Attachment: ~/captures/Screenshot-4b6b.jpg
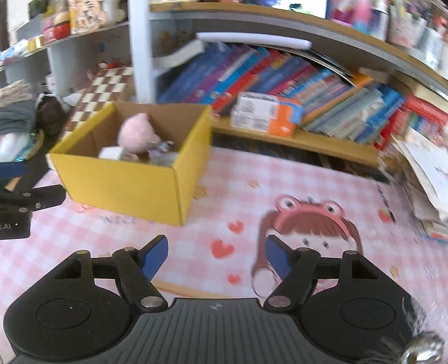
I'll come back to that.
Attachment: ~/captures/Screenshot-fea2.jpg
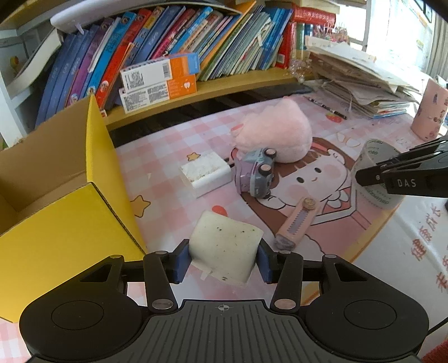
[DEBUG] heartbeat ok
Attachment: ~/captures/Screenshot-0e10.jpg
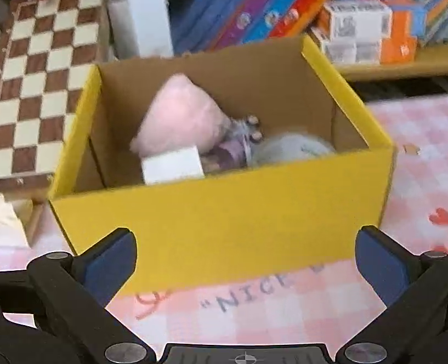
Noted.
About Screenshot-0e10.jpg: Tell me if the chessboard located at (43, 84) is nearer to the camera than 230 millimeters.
No

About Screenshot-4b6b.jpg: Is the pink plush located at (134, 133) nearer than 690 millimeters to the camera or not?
Yes

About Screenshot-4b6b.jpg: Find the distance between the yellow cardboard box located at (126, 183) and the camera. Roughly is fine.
Approximately 285 millimeters

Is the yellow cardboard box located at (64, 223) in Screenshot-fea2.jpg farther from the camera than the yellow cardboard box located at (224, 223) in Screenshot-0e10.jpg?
No

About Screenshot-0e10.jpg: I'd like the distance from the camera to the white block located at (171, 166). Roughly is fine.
Approximately 343 millimeters

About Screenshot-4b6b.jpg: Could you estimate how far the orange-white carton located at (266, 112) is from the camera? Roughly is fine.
Approximately 465 millimeters

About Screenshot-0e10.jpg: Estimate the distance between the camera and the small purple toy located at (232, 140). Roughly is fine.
Approximately 422 millimeters

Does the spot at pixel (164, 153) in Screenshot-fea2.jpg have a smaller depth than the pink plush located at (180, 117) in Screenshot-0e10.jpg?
Yes

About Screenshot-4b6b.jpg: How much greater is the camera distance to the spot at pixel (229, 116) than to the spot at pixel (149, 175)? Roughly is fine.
Approximately 271 millimeters

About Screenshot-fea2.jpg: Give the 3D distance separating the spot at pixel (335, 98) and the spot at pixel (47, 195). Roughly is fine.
Approximately 668 millimeters

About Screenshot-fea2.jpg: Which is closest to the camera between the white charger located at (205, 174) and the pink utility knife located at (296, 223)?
The pink utility knife

